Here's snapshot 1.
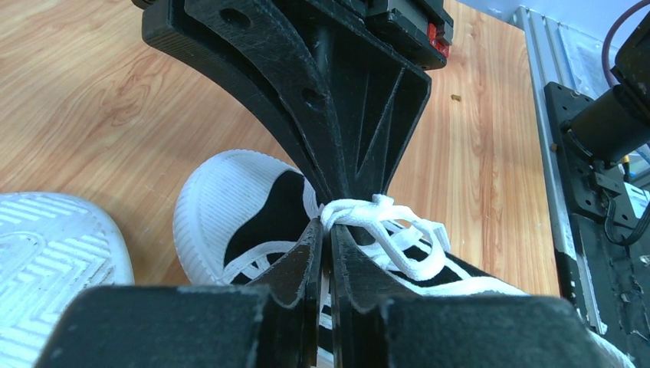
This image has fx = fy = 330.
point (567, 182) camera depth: 12.9in.
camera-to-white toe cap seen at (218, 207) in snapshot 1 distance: 7.0in.
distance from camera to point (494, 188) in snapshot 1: 11.9in.
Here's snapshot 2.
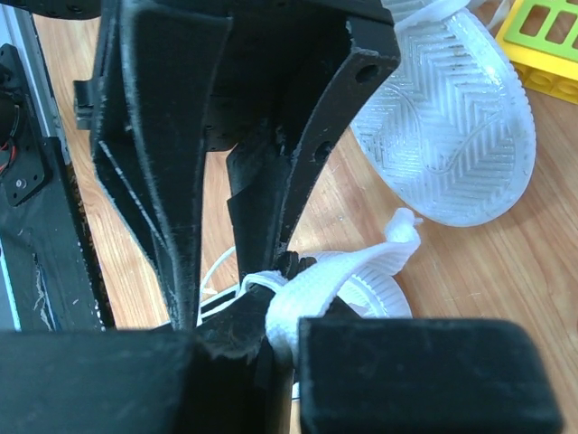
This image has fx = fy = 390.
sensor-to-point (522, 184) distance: 7.6in.
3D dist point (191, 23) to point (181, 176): 1.8in.
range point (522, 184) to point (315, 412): 8.1in.
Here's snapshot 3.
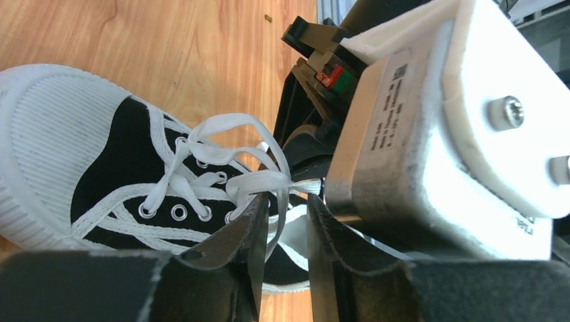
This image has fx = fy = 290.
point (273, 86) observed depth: 12.9in.
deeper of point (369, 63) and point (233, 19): Point (233, 19).
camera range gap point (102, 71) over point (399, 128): 5.4in.
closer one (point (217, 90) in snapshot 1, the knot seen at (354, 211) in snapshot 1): The knot seen at (354, 211) in snapshot 1.
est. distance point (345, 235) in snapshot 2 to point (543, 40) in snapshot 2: 6.7in.
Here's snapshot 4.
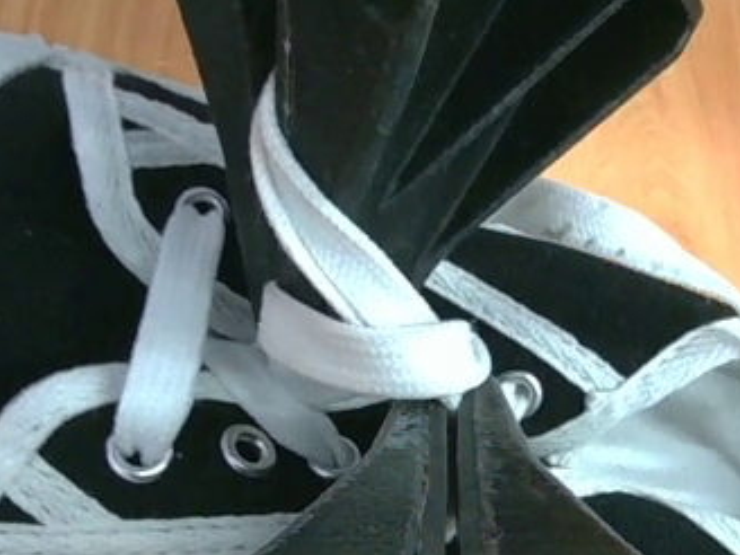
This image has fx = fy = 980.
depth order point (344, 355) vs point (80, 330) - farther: Point (80, 330).
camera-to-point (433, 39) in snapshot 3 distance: 2.1in.
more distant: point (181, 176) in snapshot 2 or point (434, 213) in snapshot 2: Point (434, 213) in snapshot 2.
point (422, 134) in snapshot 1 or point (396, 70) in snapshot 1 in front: Point (396, 70) in snapshot 1.
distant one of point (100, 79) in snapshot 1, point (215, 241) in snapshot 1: Point (100, 79) in snapshot 1.
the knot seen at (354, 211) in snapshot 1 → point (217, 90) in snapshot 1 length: 7.8in.
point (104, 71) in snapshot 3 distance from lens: 7.4in.
